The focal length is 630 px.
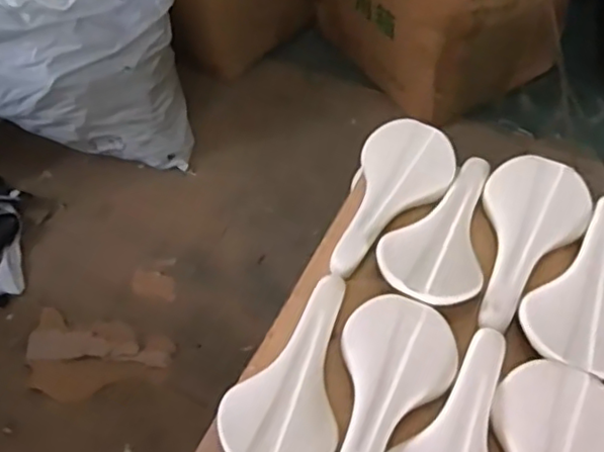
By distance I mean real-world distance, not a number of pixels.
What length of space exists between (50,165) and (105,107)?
1.223 ft

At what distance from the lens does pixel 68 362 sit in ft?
4.894

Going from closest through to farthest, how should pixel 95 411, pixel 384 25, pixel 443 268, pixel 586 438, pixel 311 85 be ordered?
pixel 586 438
pixel 443 268
pixel 95 411
pixel 384 25
pixel 311 85

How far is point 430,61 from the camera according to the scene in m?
1.661

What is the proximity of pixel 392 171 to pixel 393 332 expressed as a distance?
0.835 feet

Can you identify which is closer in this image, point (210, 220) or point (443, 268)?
point (443, 268)

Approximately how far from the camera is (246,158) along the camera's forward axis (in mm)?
1837

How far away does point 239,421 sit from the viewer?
29.51 inches

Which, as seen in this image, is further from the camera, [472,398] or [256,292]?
[256,292]

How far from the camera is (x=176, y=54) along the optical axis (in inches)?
71.92

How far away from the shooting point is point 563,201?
89.2 centimetres

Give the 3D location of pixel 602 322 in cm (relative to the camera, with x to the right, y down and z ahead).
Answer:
(36.3, 11.3, 80.4)

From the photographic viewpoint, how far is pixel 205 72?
6.188 ft

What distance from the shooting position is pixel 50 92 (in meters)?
1.534

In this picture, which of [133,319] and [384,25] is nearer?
[133,319]

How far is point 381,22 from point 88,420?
1250 mm

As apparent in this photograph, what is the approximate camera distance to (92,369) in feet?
4.817

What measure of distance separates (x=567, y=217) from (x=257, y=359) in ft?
1.508

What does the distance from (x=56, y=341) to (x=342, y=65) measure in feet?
3.806

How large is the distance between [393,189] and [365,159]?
0.073m

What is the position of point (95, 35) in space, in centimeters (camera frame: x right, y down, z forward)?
(-50.6, -46.7, 147.7)

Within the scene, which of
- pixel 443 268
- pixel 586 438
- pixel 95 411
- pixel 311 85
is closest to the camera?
pixel 586 438

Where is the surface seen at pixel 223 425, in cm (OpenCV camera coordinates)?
(-9.3, 22.6, 74.9)
